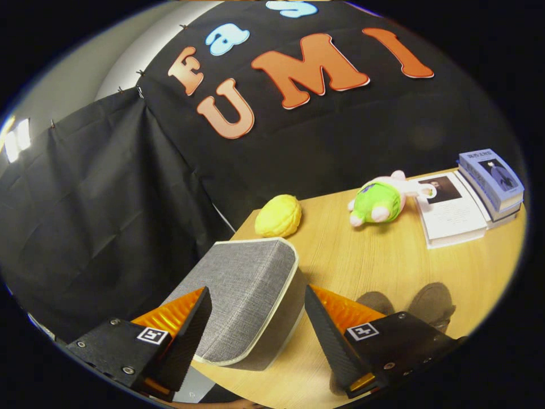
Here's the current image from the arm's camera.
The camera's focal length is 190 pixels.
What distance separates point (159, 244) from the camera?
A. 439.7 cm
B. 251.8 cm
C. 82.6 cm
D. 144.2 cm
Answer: C
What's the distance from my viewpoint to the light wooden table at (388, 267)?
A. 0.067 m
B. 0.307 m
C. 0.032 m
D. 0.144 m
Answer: B
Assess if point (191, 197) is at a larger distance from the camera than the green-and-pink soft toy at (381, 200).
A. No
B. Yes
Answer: B
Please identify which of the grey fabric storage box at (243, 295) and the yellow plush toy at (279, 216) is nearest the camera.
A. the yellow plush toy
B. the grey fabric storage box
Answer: B
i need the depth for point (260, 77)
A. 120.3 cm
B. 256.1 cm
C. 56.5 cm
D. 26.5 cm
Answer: C
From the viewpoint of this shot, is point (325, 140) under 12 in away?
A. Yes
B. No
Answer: B
